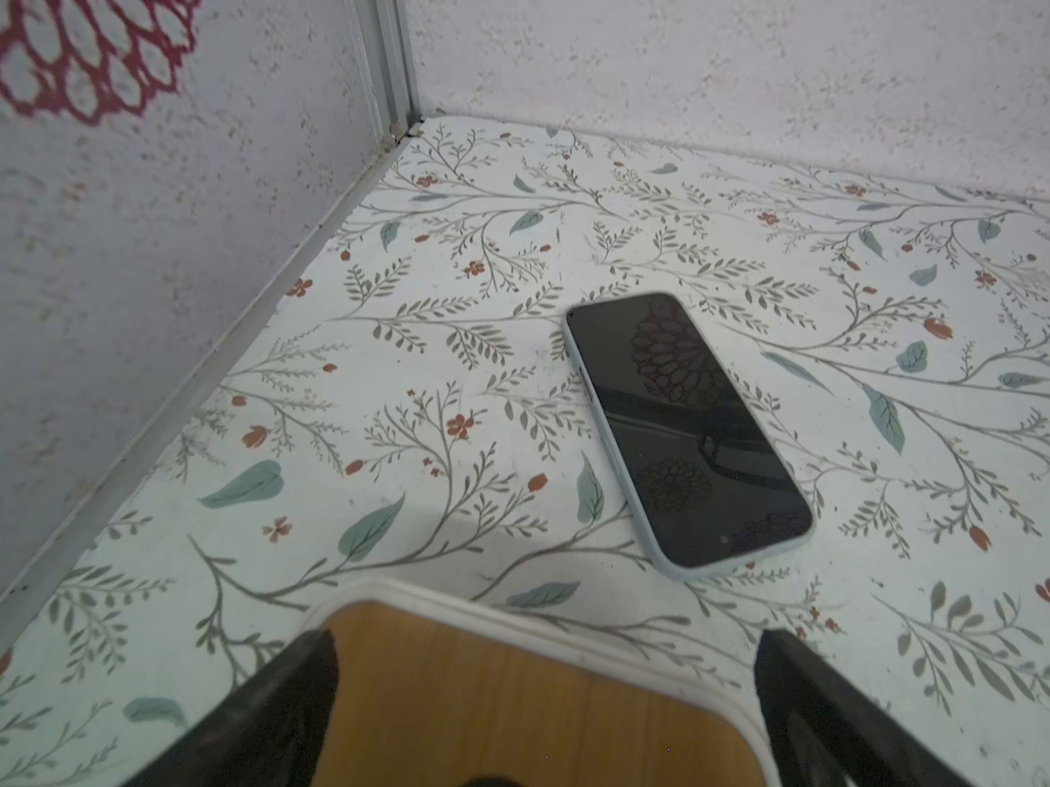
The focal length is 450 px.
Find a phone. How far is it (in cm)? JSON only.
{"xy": [715, 497], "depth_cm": 18.7}
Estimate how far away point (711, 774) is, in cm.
9.7
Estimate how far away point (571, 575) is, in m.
0.18
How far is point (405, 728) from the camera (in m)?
0.10
